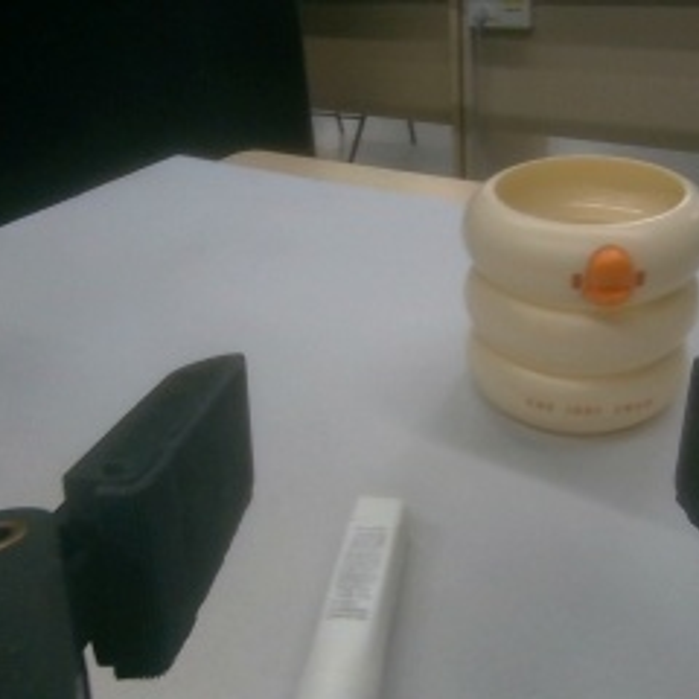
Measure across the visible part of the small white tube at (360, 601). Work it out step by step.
Real size ≈ 2.1 cm
Edges: (327, 592), (391, 611)
Size in pixels = sqrt((391 - 327)^2 + (611 - 592)^2) = 67 px
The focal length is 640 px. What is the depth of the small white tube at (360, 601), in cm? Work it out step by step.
Depth = focal length * real size / size in pixels = 640 * 2.1 / 67 = 20.1 cm
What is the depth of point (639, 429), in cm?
28.7
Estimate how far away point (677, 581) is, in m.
0.22
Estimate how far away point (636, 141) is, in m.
1.64
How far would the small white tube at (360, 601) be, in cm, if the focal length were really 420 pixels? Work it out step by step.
Depth = focal length * real size / size in pixels = 420 * 2.1 / 67 = 13.2 cm
